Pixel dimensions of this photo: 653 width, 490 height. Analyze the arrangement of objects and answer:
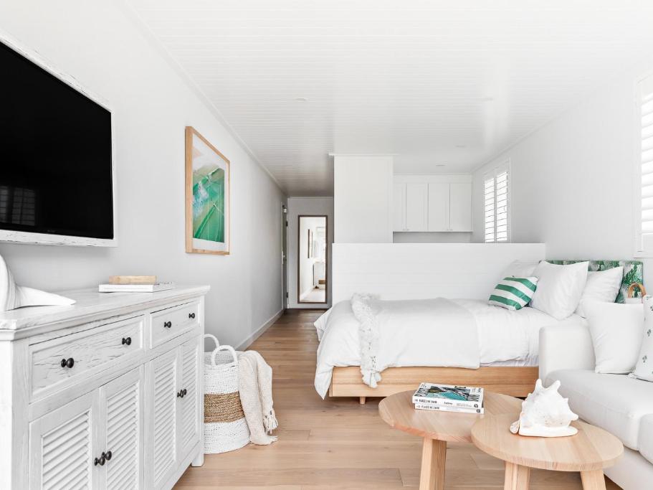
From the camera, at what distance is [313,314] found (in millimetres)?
8719

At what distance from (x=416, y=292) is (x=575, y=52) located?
268cm

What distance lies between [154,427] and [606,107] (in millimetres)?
3720

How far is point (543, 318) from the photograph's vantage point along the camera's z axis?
3425mm

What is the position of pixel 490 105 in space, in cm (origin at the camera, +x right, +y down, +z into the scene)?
(142, -120, 409)

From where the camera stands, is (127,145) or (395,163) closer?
(127,145)

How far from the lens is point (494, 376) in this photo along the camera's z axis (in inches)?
132

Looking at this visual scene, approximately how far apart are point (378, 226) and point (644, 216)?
10.7 feet

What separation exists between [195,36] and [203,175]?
1200mm

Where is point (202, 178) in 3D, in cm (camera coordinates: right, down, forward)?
(-97, -52, 371)

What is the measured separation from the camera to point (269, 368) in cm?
280

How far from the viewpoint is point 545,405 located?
156cm

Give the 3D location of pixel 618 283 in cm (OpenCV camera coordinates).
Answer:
(202, 26, 327)

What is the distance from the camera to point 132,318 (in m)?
1.64

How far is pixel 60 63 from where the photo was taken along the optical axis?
6.30 ft

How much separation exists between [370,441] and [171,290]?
4.83 ft

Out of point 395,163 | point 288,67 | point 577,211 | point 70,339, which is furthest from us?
point 395,163

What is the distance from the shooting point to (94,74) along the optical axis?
218cm

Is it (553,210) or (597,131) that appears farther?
(553,210)

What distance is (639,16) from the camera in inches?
102

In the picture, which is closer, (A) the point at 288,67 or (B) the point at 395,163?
(A) the point at 288,67

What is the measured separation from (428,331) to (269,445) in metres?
1.36

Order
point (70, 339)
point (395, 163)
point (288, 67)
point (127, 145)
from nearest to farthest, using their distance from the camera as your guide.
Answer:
point (70, 339) < point (127, 145) < point (288, 67) < point (395, 163)
